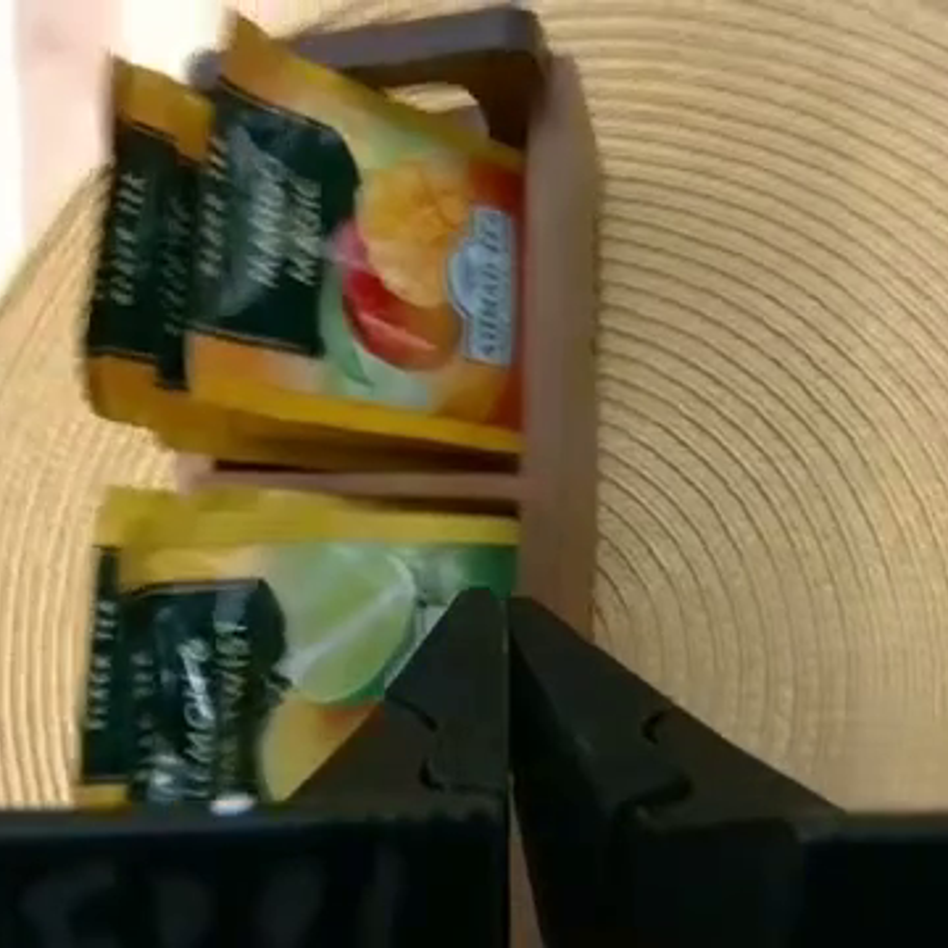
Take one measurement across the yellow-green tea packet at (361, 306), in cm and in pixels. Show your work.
Physical size ~ 6.3 cm
Edges: (346, 428), (387, 99)
Size in pixels = sqrt((387 - 346)**2 + (428 - 99)**2) = 332 px
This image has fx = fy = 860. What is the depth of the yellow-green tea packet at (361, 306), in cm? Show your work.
Depth = focal length * physical size / size in pixels = 860 * 6.3 / 332 = 16.3 cm
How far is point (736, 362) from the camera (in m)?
0.190
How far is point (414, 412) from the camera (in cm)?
15.9
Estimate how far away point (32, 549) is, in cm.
23.9
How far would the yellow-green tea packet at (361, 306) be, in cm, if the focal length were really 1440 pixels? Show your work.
Depth = focal length * physical size / size in pixels = 1440 * 6.3 / 332 = 27.3 cm
